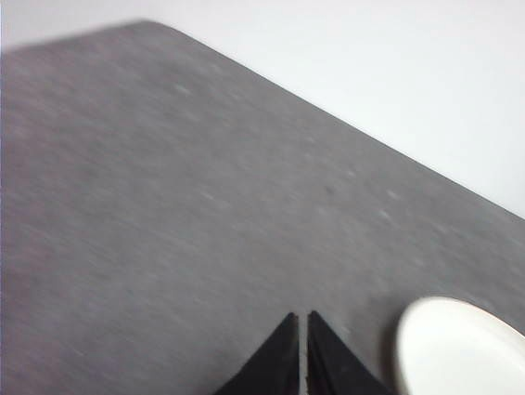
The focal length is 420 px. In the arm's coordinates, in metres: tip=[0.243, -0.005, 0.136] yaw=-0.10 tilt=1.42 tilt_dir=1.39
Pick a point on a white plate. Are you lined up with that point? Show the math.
White plate: pixel (481, 381)
Spot straight below the gripper: below the image
Error right in the image ~ 0.211 m
Error up in the image ~ 0.135 m
Image right, in the arm's axes = (cos(yaw), sin(yaw)) = (cos(-0.10), sin(-0.10)) = (0.995, -0.100)
Image up, in the arm's axes = (-sin(yaw), cos(yaw)) = (0.100, 0.995)
Move = error right * image right + error up * image up = 0.211 * (0.995, -0.100) + 0.135 * (0.100, 0.995) = (0.223, 0.113) m
Target = tip + move = (0.243, -0.005) + (0.223, 0.113) = (0.466, 0.108) m
Distance to move = sqrt(0.223**2 + 0.113**2) = 0.250 m
Lined up (within 0.02 m)? 0.250 >= 0.02, so no
